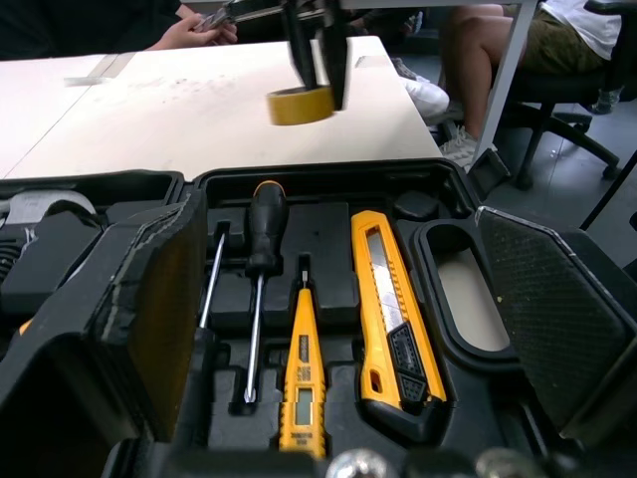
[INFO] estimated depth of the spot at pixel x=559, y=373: 70 mm
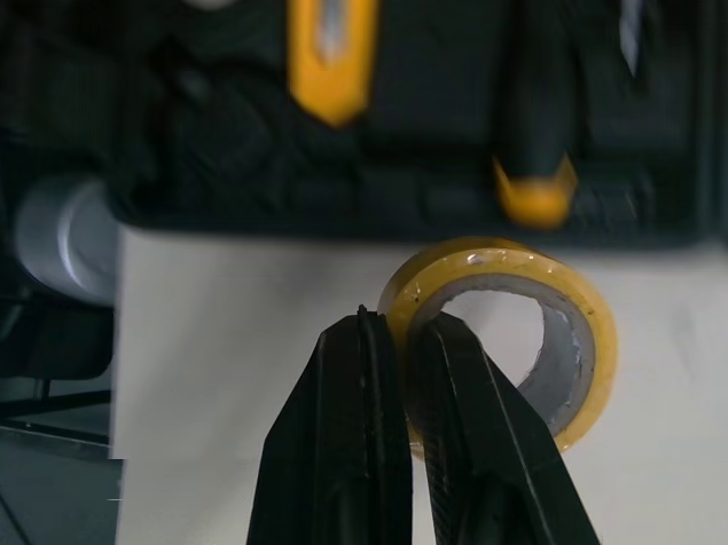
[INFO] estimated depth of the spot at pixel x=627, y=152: 137 mm
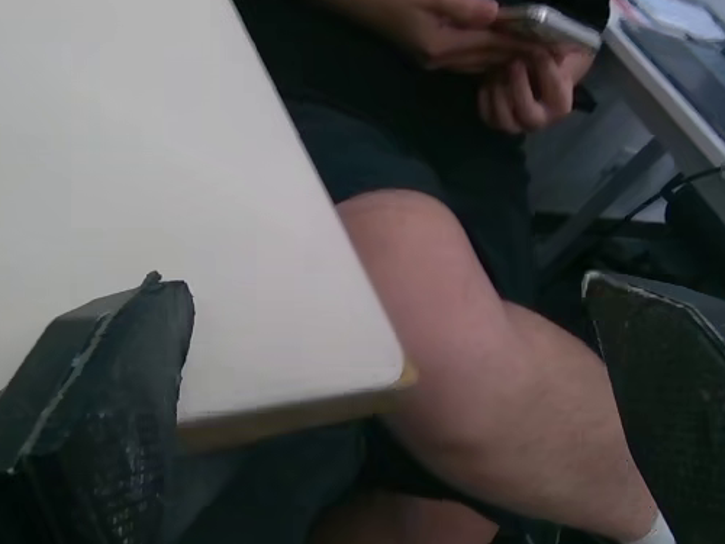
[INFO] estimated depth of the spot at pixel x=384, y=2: 439 mm
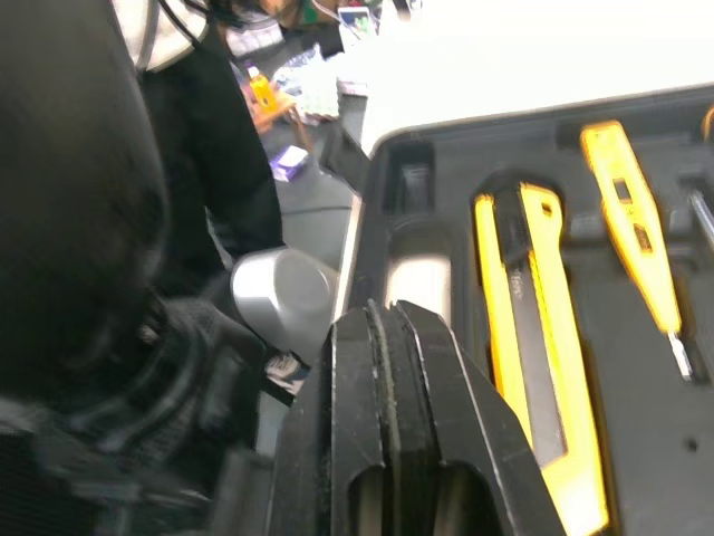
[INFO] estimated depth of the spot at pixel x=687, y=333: 137 mm
